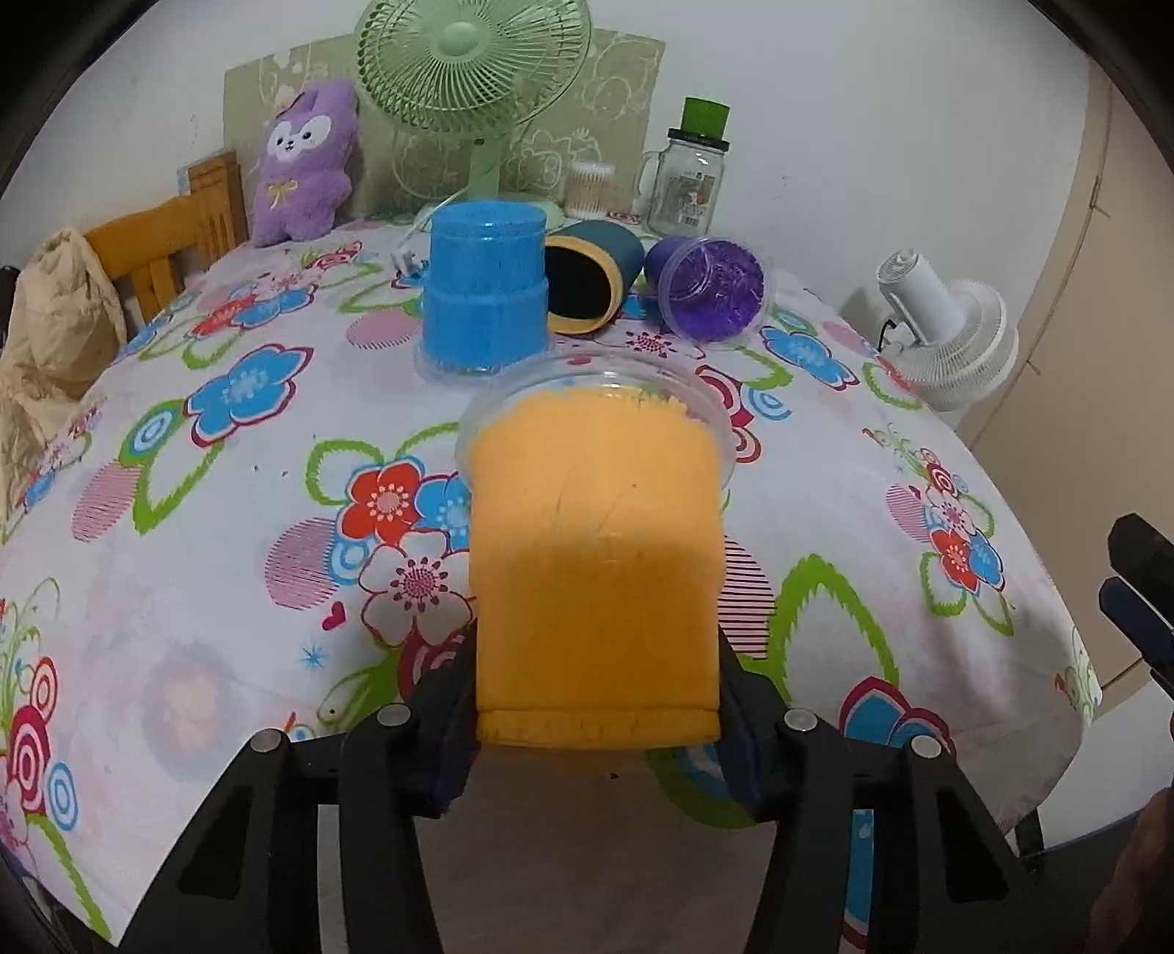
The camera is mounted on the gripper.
How wide does the hand have to open to take the orange cup at x=594, y=565, in inches? Answer in JSON. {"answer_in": 2.1}
how far apart the dark teal cup at x=587, y=282 and the orange cup at x=594, y=565
Give it in inches. Answer in JSON. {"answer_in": 8.7}
Any idea how far the blue cup at x=485, y=293 is from the purple cup at x=708, y=287, in inches? Answer in JSON. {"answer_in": 7.2}
Compute the depth of the dark teal cup at x=587, y=282 in camera coordinates. Give it in inches. Answer in JSON. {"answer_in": 9.7}
